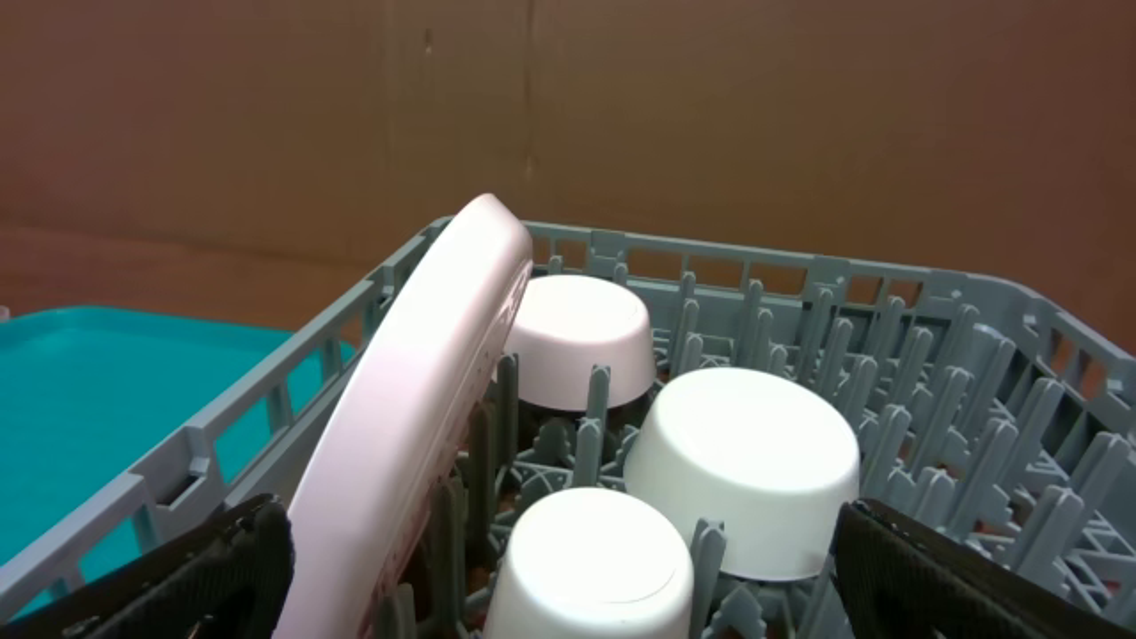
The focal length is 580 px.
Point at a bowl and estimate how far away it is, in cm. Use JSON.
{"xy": [597, 574], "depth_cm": 16.2}
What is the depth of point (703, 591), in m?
0.227
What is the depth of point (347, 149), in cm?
61.0
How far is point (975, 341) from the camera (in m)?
0.472
